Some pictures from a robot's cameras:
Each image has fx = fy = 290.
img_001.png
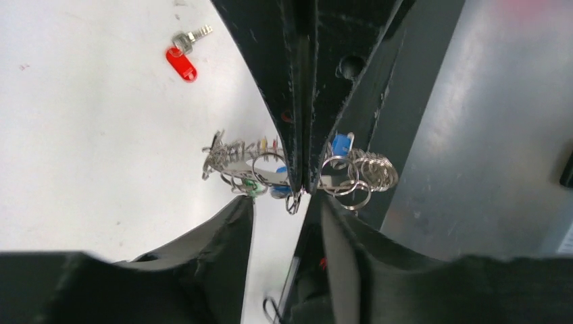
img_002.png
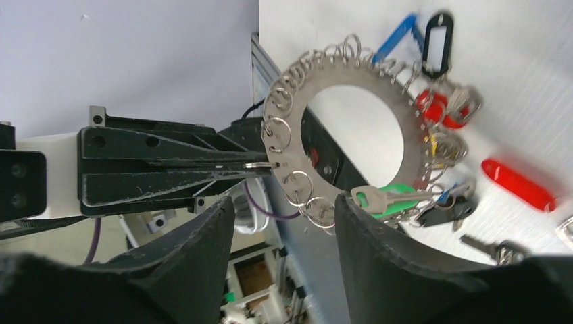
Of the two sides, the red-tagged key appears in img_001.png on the left.
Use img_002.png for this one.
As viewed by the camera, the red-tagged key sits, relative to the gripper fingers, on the right.
